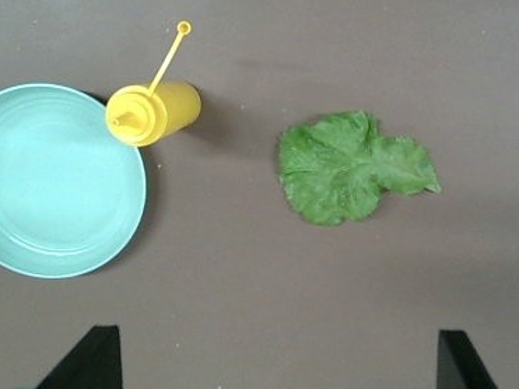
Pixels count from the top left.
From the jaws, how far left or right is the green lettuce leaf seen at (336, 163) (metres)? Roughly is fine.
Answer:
0.03 m to the right
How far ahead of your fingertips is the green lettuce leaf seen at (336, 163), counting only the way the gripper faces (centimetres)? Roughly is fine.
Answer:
Approximately 39 cm
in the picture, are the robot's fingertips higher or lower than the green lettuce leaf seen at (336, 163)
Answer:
Lower
